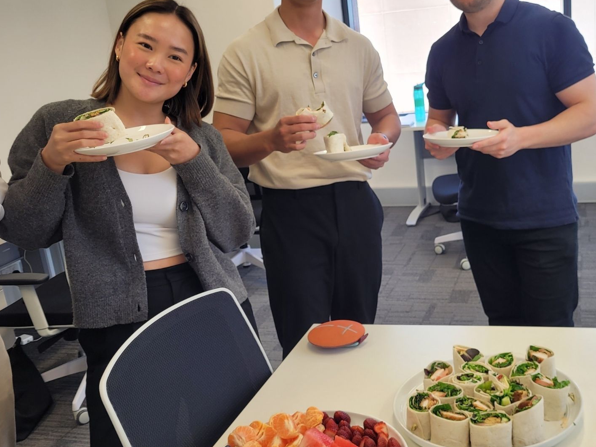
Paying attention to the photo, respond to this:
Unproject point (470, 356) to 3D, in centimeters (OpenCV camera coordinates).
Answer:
(33, 25, 122)

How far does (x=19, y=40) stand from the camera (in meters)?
4.42

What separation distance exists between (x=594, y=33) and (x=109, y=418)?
4806 mm

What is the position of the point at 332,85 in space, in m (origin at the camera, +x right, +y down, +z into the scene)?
(0.11, -0.45, 2.11)

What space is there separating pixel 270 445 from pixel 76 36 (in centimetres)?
452

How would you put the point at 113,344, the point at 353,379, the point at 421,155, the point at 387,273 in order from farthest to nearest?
the point at 421,155 > the point at 387,273 > the point at 113,344 > the point at 353,379

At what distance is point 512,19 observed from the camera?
1.93m

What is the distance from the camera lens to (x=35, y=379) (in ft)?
9.52

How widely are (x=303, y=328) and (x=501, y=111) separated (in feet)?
3.05

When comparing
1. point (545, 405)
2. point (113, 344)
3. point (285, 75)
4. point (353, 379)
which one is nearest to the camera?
point (545, 405)

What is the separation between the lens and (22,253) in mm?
3462

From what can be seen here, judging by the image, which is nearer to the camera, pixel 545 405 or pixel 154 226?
pixel 545 405

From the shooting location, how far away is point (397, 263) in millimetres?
4264

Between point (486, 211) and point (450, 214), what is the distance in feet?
9.94

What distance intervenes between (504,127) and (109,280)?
1.09 metres

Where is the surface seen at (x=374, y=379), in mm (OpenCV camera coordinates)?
(158, 318, 1319)

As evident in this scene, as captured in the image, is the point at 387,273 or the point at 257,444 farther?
the point at 387,273

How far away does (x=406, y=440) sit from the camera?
3.60 feet

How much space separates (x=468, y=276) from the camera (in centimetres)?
386

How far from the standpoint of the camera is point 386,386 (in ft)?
4.22

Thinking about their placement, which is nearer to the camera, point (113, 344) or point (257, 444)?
point (257, 444)

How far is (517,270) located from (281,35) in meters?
1.07

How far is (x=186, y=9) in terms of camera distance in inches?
66.5
